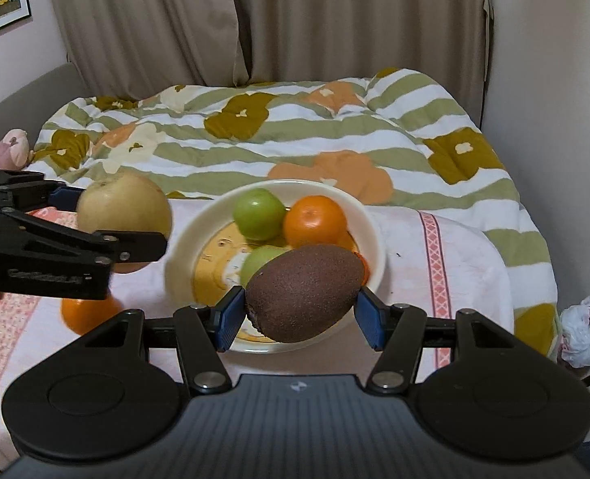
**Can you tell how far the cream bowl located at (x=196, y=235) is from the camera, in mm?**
308

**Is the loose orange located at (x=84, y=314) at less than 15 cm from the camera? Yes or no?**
no

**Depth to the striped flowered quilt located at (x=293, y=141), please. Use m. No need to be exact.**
0.78

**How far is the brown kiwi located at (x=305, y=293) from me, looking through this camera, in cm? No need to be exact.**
13

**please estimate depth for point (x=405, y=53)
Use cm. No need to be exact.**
105

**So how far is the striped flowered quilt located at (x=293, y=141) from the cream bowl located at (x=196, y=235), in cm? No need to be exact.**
55

